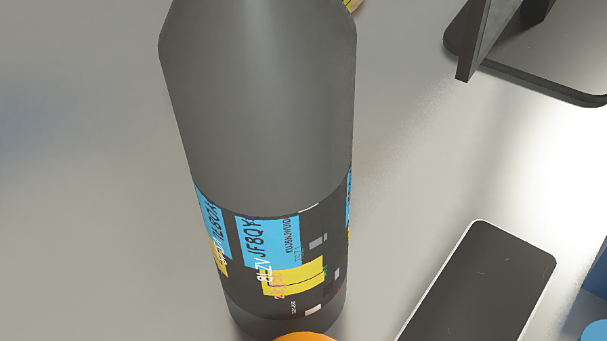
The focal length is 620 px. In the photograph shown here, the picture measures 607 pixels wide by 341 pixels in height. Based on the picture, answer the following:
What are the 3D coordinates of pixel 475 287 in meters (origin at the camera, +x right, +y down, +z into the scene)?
(0.122, 0.083, 0.442)

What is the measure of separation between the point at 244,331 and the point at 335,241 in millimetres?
121

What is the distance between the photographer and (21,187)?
1.719ft

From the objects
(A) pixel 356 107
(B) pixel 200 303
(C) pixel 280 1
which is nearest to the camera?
(C) pixel 280 1

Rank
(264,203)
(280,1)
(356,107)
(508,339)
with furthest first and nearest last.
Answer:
(356,107), (508,339), (264,203), (280,1)

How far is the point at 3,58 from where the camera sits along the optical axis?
2.071ft

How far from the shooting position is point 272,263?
34.2 centimetres

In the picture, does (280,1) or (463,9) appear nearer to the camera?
(280,1)

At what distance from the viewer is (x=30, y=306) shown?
453mm

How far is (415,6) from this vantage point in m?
0.663

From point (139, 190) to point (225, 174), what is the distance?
9.95 inches

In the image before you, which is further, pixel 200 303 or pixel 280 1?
pixel 200 303

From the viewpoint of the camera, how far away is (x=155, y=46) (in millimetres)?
636

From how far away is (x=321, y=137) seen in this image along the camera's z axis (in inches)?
10.89

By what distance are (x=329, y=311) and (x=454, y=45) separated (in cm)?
31.5

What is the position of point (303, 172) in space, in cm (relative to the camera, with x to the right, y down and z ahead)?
(0.0, 0.1, 28.8)

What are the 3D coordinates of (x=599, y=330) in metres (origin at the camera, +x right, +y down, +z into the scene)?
(0.130, 0.070, 0.274)

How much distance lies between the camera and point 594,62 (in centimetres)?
58.4

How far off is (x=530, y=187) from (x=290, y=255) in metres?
0.258

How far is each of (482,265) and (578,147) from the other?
0.158m

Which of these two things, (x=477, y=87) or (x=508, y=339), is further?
(x=477, y=87)

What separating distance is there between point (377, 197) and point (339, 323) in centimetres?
11.5

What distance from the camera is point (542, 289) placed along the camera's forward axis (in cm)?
44.0
